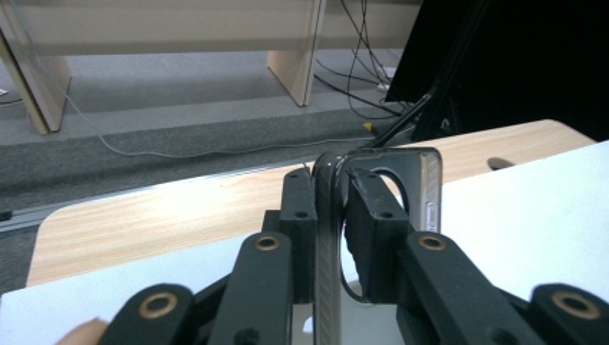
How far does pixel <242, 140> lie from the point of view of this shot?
The camera is 1.49 metres from pixel <242, 140>.
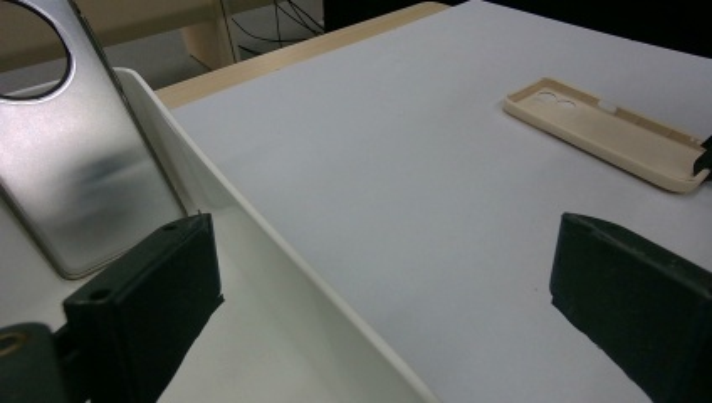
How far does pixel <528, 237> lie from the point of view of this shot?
The camera is 0.25 metres from pixel <528, 237>.
